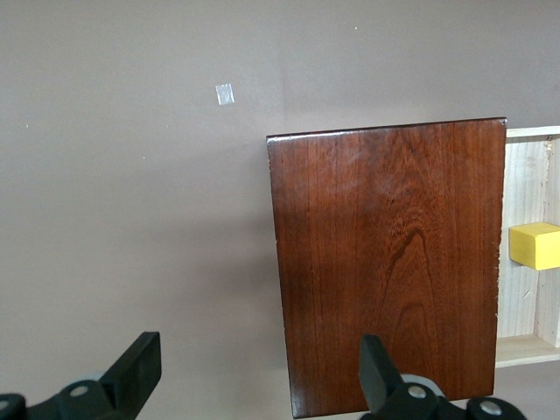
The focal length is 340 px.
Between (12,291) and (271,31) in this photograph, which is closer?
(271,31)

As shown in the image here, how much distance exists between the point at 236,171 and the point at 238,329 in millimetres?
285

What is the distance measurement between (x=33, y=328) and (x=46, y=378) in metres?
0.099

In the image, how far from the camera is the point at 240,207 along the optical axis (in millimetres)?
570

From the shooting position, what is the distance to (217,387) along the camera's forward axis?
2.079 ft

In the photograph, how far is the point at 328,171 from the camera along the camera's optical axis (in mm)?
356

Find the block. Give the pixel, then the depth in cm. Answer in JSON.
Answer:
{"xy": [535, 244], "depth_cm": 43.8}

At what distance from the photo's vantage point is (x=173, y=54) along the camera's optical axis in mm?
518

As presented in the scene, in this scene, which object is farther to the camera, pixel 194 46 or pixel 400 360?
pixel 194 46

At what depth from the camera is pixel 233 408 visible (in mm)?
644

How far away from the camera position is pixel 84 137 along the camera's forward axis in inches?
21.07

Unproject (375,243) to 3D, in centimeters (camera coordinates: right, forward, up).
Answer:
(10.3, 37.5, -3.3)

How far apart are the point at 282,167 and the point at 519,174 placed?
348 millimetres

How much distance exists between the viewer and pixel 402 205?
367 mm

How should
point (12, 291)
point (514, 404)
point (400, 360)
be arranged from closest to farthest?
1. point (400, 360)
2. point (12, 291)
3. point (514, 404)

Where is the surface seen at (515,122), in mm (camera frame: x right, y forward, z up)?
(394, 568, 154)

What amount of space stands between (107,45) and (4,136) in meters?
0.218

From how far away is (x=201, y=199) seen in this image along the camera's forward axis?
1.851 ft
